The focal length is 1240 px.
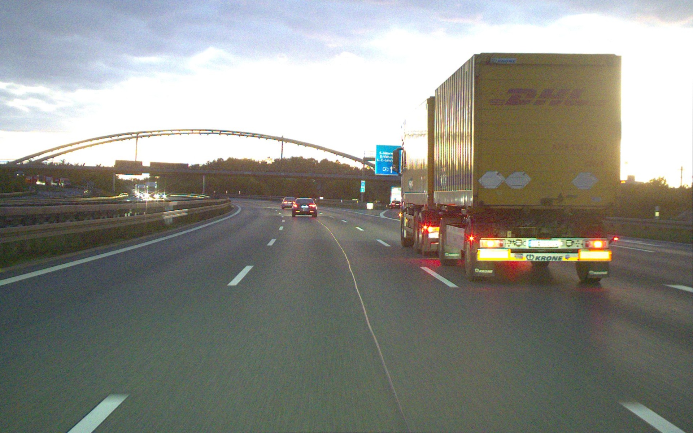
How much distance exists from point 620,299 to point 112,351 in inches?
347

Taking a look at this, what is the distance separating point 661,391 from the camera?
9569mm

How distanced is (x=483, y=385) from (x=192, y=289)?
33.3 ft

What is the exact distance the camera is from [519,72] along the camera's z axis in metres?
20.0

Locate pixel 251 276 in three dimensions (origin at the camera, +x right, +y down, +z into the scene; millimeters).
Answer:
(-1700, 1165, 22541)

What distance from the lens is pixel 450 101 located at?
1135 inches

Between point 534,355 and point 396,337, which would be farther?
point 396,337

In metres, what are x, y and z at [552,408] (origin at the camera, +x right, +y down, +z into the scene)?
(1.47, 1.38, 8.73)

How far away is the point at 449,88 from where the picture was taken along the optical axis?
28.8m

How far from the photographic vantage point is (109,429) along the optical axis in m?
7.93

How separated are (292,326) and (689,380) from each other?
17.2 ft

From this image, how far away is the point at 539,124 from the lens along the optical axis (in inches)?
789

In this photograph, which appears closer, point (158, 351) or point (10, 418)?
point (10, 418)

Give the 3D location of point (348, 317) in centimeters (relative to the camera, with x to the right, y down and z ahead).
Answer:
(5, 129, 1525)

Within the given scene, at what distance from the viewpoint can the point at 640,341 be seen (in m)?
12.9

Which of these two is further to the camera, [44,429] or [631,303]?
[631,303]

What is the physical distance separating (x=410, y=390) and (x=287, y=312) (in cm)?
644

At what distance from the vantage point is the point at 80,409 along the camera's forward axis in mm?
8612

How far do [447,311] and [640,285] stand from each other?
5.82m

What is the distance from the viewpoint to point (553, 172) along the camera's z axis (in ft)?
65.8

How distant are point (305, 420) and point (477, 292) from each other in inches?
432

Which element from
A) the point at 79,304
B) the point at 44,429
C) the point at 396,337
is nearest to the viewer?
the point at 44,429

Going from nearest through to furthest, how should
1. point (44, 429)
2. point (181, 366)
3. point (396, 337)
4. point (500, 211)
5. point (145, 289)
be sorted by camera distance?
point (44, 429) → point (181, 366) → point (396, 337) → point (145, 289) → point (500, 211)
